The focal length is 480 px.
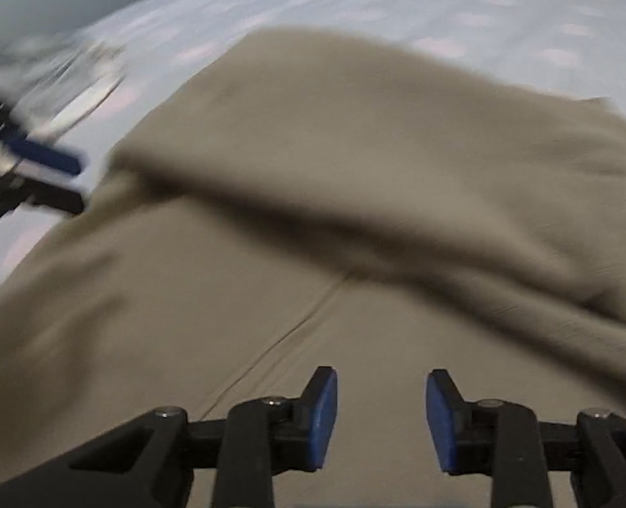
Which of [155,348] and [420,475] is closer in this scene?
[420,475]

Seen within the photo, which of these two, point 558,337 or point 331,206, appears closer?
point 558,337

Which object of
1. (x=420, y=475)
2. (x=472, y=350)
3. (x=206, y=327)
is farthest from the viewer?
(x=206, y=327)

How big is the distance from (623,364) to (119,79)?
2.304 feet

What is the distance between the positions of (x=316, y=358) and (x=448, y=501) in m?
0.109

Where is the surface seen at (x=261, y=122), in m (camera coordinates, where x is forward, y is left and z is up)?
(0.362, 0.041, 0.100)

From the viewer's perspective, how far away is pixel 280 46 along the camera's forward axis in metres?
0.408

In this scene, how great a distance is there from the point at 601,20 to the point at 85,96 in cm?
83.1

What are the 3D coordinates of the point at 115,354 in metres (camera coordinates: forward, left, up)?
(0.294, 0.131, -0.064)

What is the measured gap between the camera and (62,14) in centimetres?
154.9

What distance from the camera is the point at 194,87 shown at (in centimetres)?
41.3

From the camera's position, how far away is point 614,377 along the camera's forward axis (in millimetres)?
224

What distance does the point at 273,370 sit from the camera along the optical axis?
27.3cm

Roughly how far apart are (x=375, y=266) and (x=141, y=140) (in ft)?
0.731

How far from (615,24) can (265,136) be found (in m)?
0.689

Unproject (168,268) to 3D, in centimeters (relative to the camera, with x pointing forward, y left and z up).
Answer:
(33.4, 10.3, -1.0)

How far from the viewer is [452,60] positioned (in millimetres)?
554

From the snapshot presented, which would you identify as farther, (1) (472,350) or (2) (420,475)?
(1) (472,350)

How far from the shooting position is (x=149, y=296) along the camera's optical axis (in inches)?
12.60

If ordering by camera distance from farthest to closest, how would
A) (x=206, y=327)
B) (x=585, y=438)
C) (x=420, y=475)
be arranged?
(x=206, y=327)
(x=420, y=475)
(x=585, y=438)

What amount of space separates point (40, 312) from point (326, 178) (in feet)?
0.760

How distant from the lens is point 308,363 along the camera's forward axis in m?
0.273

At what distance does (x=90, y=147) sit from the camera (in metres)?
0.521
